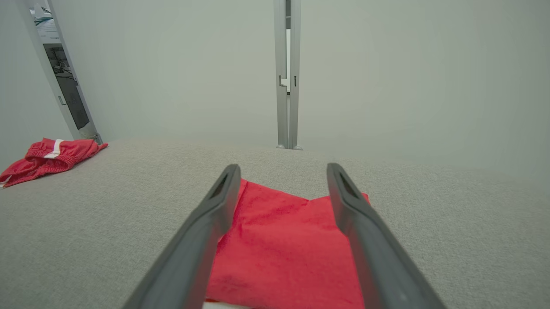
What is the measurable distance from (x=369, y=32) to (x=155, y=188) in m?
0.690

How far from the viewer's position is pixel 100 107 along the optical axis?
1.060 metres

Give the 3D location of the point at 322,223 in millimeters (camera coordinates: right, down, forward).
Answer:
(56, 80, 253)

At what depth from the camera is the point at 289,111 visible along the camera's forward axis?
0.806 metres

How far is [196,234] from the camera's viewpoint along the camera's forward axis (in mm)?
71

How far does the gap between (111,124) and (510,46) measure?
1.574 meters

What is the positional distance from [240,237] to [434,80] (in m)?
0.720

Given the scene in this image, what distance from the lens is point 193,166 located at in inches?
17.53

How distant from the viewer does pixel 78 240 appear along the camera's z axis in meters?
0.287

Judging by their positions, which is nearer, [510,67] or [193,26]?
[510,67]

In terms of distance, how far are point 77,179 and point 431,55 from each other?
36.63 inches

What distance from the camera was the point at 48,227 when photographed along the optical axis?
310 millimetres

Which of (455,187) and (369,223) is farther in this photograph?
(455,187)

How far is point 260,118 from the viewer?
0.848 m

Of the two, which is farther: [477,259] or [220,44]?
[220,44]

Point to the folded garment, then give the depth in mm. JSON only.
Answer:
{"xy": [284, 250], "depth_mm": 220}

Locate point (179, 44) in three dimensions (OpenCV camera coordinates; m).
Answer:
(-0.360, -0.416, 0.807)

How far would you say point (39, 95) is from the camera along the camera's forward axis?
0.752 m
